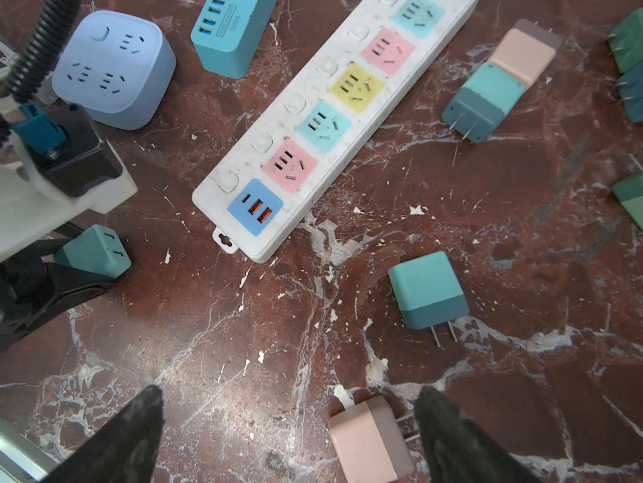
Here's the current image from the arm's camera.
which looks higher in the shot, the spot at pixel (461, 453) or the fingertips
the fingertips
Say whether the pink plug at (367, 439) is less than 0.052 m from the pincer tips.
no
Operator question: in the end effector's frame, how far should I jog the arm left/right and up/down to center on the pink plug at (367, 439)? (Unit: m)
right: 0.057 m, then down: 0.107 m
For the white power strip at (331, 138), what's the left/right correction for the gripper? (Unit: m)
right: 0.040 m
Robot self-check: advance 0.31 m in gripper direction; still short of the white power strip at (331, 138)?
no
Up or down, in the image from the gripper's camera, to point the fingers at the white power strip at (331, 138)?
up
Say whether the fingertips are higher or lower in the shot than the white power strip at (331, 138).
lower
